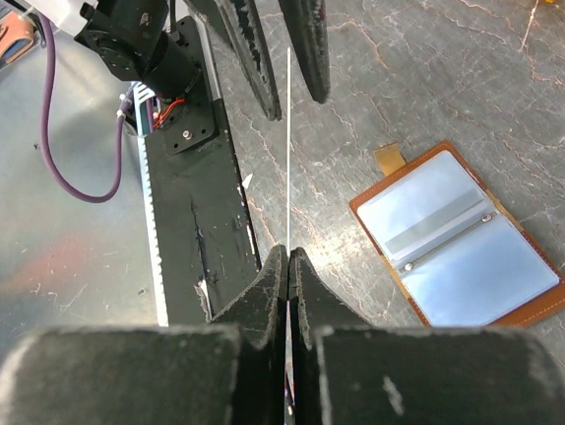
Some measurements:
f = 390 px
How much more distant than the point at column 453, row 153 is the point at column 127, row 175 (cm)? Just the number.
16.7
Compare the depth of the point at column 322, row 58 and the point at column 100, row 15. Which is farther?
point at column 100, row 15
Depth of the point at column 420, row 156 from the viewer (cm)? Just the number.
33.9
Please compute the straight-line distance between the point at column 322, row 58 and the point at column 376, row 69. (Unit: cm) Just the number.
28.5
Report the depth value at the point at column 227, row 220. (Unit: cm) Just the number.
41.2
depth from camera for the point at column 376, row 69
(Unit: cm) Just the number.
38.6
